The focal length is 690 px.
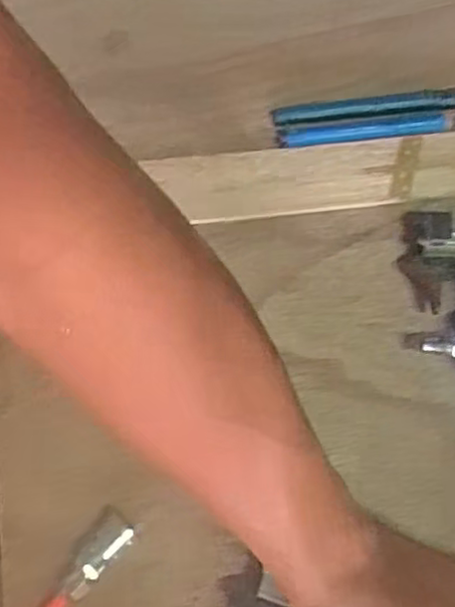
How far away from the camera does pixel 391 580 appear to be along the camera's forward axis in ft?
1.204

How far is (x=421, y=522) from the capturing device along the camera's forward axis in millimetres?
442

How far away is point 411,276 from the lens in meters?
0.489

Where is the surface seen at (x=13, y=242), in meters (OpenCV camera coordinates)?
(-0.062, -0.018, 0.209)

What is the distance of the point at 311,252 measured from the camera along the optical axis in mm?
510

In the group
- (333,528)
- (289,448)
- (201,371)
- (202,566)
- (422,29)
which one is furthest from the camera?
(422,29)

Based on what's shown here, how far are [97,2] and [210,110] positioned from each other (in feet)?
0.510

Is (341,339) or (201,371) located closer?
(201,371)

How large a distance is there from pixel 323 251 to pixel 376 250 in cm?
4.1

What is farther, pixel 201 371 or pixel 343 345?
pixel 343 345

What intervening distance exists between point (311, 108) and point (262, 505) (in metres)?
0.338

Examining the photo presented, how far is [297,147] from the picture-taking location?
0.537 meters

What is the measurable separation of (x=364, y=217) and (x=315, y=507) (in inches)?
9.98

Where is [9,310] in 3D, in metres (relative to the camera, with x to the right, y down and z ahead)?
(-0.074, 0.002, 0.245)

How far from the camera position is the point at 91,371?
26.7 centimetres

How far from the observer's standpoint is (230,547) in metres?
0.441

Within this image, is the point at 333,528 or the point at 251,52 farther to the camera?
the point at 251,52

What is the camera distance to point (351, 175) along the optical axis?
52.5 cm

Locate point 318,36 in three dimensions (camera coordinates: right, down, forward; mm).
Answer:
(80, -237, 591)

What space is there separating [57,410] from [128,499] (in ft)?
0.249

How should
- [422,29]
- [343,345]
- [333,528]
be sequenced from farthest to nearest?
1. [422,29]
2. [343,345]
3. [333,528]

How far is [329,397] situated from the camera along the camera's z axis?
474 millimetres

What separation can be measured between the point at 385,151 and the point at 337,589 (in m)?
0.326
